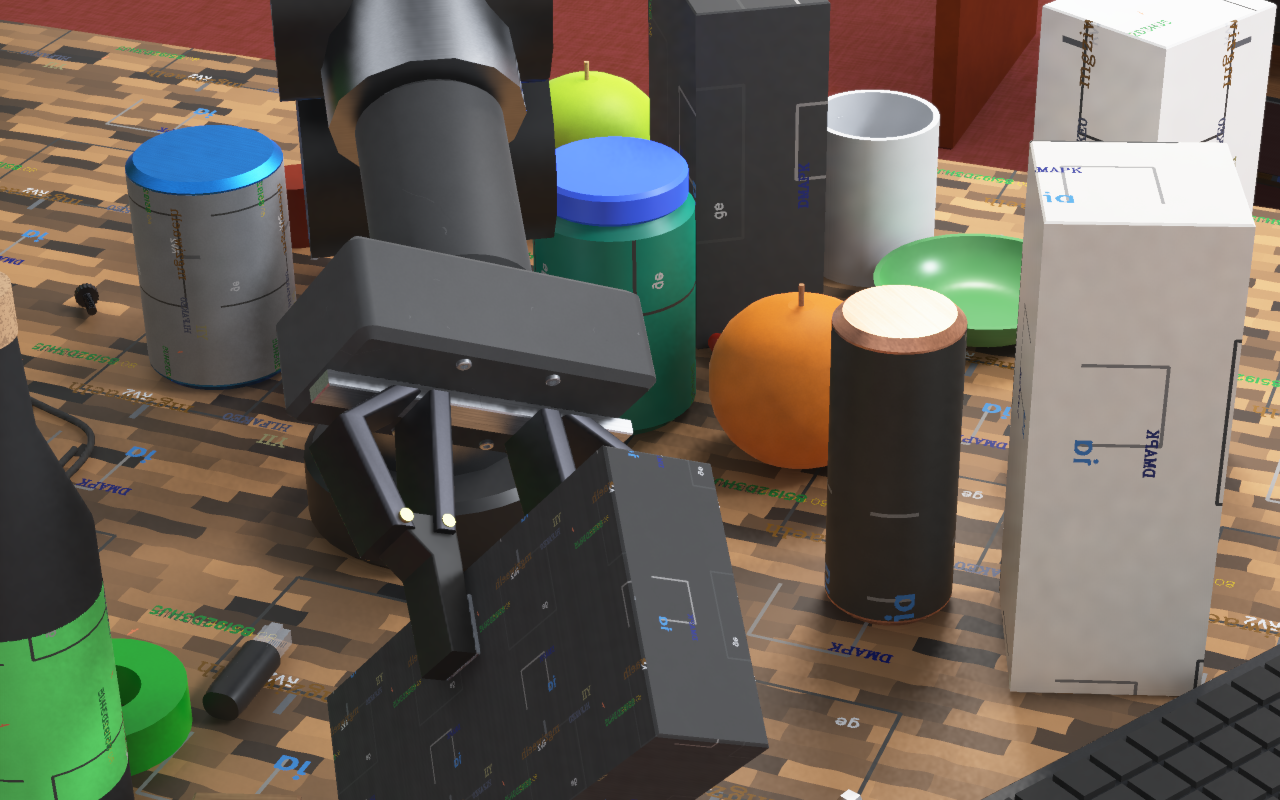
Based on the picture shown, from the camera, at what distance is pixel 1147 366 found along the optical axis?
0.909 metres

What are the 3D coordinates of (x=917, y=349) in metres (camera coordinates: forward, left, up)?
(0.959, -0.106, 0.019)

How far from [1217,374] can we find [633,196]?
0.298m

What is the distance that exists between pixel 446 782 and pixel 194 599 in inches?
12.13

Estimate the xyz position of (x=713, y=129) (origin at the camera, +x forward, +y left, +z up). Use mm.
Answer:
(1177, -35, 127)

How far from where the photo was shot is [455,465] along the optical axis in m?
1.064

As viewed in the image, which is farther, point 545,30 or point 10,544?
point 545,30

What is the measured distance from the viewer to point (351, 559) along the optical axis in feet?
3.528

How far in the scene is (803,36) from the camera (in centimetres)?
116.4

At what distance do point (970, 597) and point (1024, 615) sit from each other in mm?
78

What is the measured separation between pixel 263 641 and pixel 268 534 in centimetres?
10.0

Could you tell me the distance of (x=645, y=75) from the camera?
11.133 feet

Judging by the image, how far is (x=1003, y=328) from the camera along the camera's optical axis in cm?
119.8

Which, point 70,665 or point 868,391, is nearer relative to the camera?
point 70,665

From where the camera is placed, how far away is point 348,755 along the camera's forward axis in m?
0.828

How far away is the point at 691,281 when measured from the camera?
114.4cm

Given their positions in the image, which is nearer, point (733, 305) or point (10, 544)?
point (10, 544)
